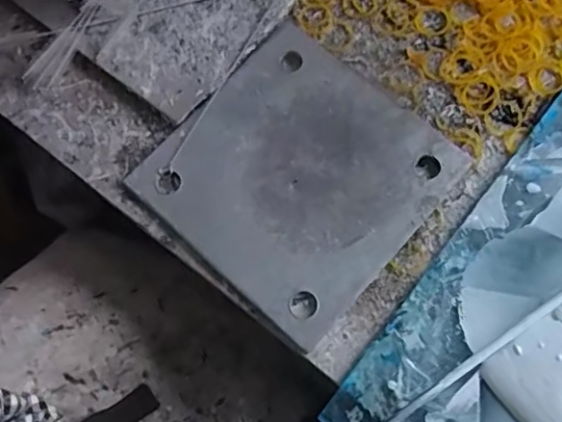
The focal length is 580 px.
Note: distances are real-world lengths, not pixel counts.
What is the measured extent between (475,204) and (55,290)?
360 mm

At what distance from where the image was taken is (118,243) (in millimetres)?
540

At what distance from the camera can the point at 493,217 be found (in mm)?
427

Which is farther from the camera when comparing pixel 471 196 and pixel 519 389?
pixel 471 196

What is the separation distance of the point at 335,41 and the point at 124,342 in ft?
1.021

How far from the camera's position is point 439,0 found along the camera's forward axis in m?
0.492

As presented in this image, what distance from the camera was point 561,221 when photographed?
0.424 meters

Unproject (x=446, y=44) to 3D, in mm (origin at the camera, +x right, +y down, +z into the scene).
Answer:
(137, -138, 480)

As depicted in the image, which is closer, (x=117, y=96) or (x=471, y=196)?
(x=471, y=196)

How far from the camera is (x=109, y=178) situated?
1.497 feet

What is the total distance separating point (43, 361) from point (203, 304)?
13.8cm

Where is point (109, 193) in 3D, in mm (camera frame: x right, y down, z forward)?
(-135, -14, 454)

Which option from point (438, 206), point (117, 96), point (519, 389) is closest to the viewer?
point (519, 389)

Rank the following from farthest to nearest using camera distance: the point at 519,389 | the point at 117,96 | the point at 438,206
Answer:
the point at 117,96 → the point at 438,206 → the point at 519,389

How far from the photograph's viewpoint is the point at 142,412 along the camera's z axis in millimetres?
493

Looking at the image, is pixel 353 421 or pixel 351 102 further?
pixel 351 102

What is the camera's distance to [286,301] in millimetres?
415

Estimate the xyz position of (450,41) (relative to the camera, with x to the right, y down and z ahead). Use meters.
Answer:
(0.141, -0.140, 0.480)

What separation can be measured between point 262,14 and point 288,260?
0.209m

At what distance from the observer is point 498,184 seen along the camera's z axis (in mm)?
436

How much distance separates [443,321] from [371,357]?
56mm

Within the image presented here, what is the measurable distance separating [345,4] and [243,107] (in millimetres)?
133

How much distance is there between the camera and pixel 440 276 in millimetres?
415
